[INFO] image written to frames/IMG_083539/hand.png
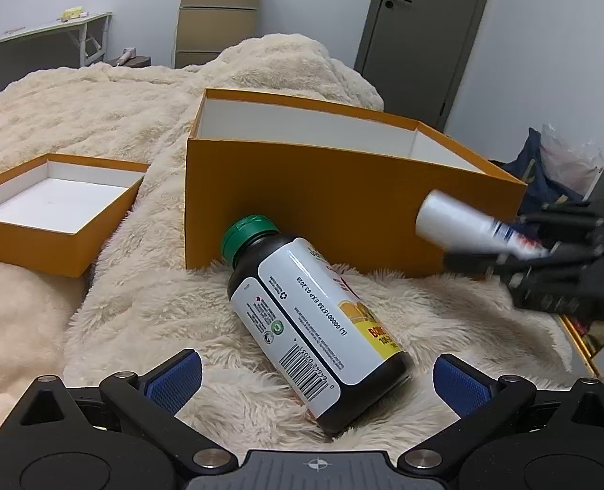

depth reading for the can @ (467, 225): 9in
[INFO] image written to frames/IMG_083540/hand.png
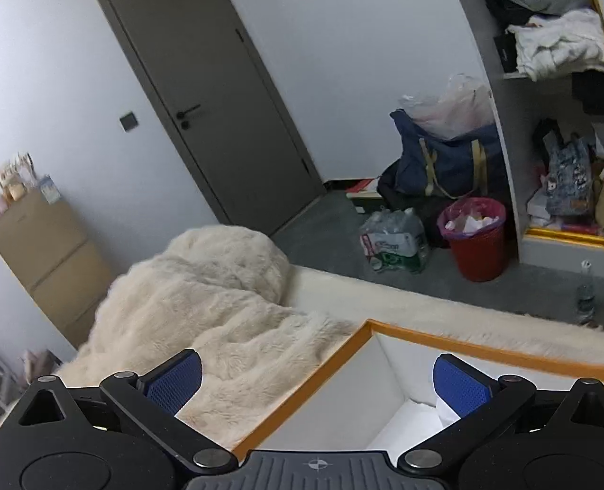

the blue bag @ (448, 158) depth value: 52in
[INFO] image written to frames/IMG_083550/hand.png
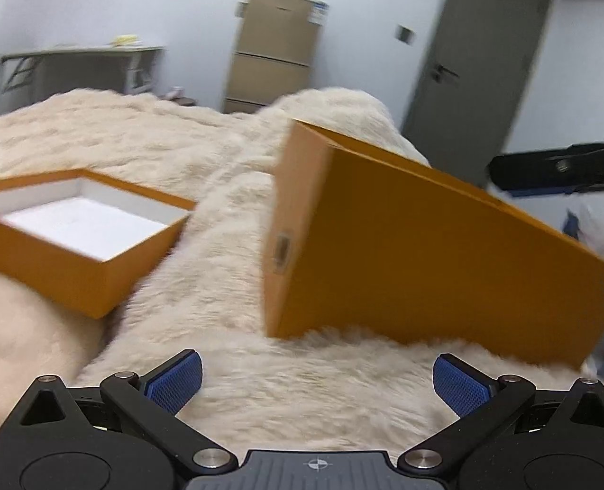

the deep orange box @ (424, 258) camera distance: 7in
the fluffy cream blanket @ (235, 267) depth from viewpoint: 10in
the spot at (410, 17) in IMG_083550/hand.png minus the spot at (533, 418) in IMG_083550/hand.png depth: 70in
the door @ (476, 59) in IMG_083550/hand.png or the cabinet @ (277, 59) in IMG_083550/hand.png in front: the cabinet
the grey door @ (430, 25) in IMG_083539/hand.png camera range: 79in
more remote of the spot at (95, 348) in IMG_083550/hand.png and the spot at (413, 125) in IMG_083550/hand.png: the spot at (413, 125) in IMG_083550/hand.png
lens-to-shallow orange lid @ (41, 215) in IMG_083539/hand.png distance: 16in
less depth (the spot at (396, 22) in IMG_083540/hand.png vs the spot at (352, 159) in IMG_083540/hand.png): the spot at (396, 22) in IMG_083540/hand.png
